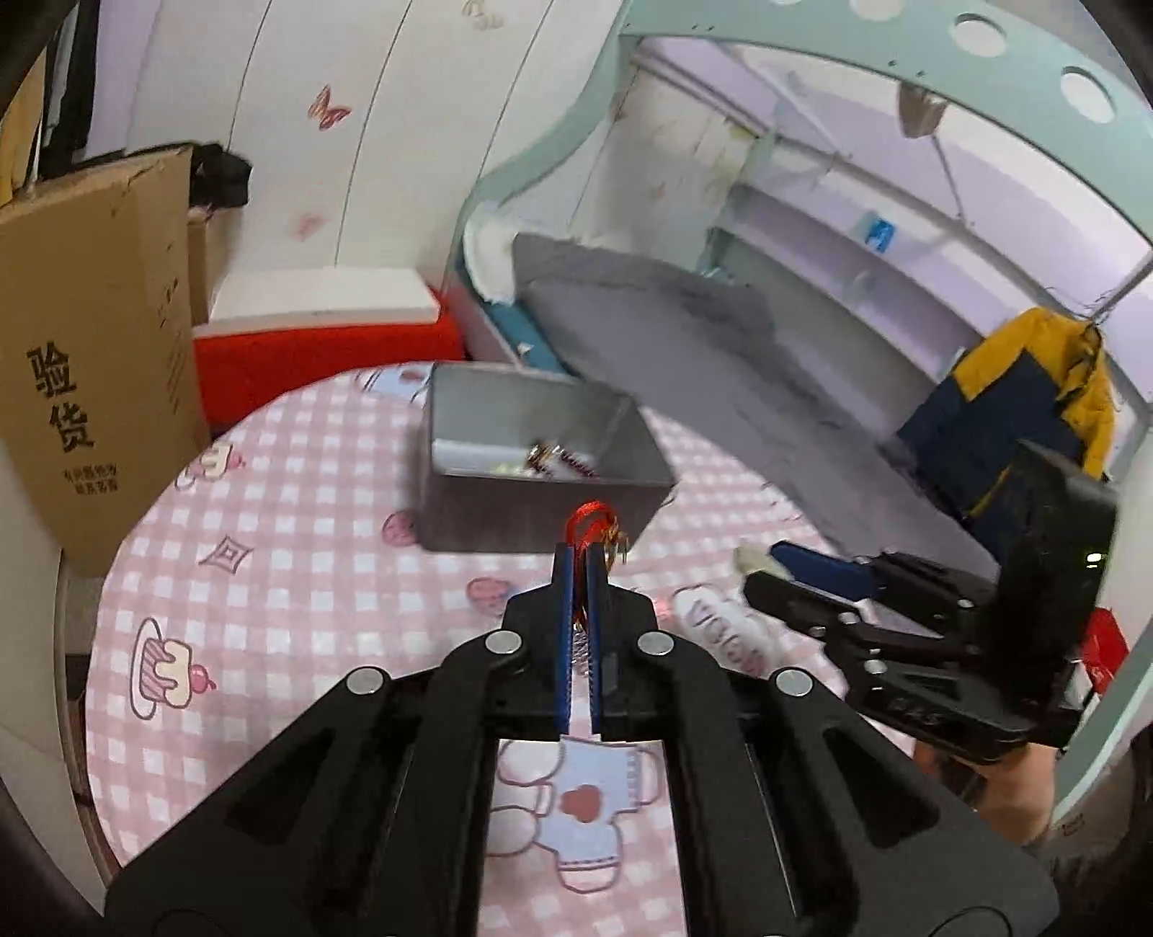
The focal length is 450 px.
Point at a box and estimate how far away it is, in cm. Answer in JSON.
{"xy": [486, 414], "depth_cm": 29.8}
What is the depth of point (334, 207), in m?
1.001
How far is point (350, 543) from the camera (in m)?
0.220
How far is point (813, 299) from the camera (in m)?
1.523
